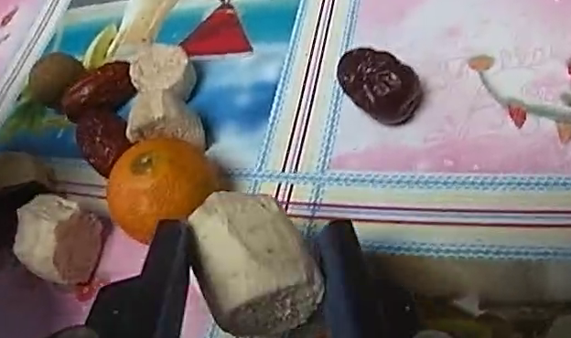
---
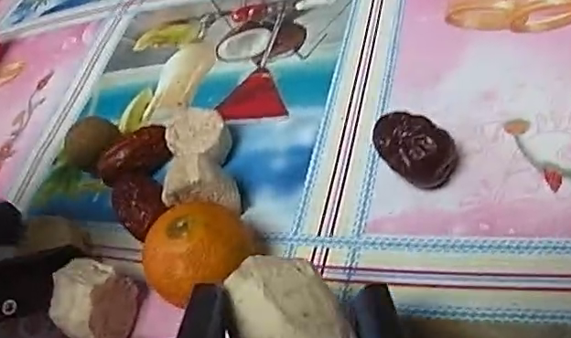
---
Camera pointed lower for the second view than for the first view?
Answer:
No.
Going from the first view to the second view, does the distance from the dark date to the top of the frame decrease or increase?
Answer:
Increase.
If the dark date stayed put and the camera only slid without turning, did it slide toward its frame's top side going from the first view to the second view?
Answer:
Yes.
